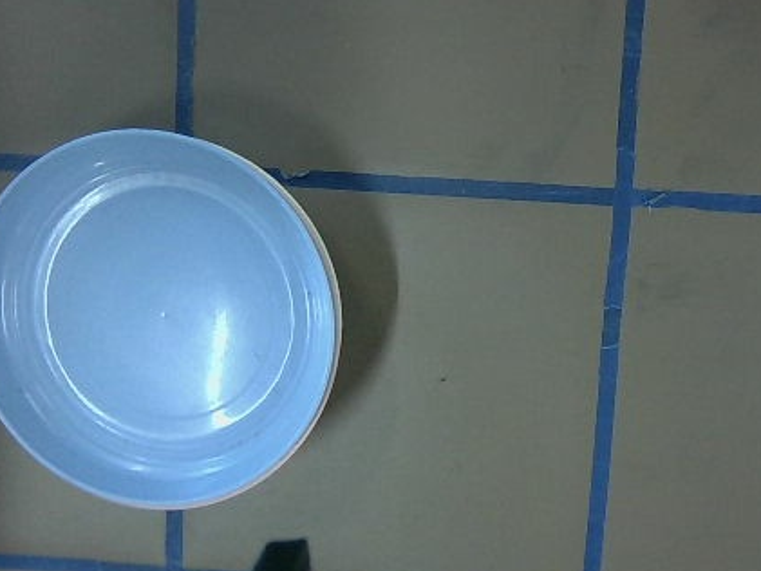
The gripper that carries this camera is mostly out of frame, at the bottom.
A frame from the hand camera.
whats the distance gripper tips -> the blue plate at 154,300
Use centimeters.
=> 37.9
